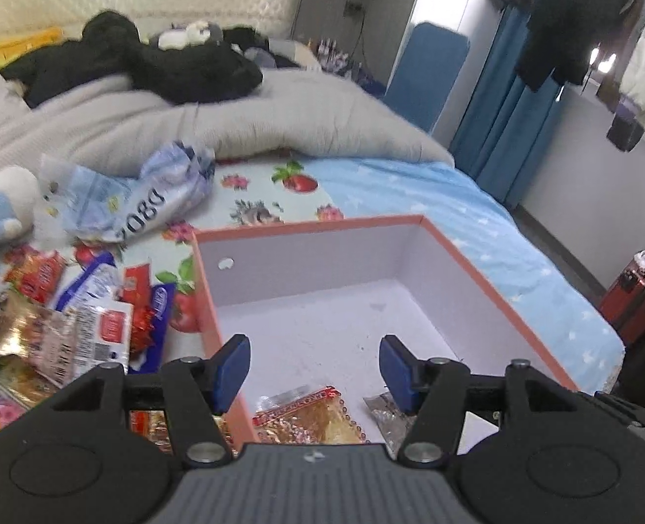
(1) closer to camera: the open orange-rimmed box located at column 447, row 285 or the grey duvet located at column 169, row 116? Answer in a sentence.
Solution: The open orange-rimmed box is in front.
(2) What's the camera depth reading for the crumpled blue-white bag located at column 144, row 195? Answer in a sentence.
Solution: It's about 454 mm away.
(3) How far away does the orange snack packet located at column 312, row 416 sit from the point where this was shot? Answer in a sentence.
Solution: That's 339 mm.
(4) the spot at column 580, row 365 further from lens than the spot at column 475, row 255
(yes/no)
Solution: no
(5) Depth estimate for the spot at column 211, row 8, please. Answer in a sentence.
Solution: Its depth is about 1409 mm.
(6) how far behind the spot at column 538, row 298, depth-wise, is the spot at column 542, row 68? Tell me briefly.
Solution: Close to 471 mm.
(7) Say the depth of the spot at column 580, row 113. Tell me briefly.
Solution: 1589 mm or so.
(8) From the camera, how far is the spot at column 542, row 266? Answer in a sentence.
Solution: The spot at column 542, row 266 sits about 688 mm away.
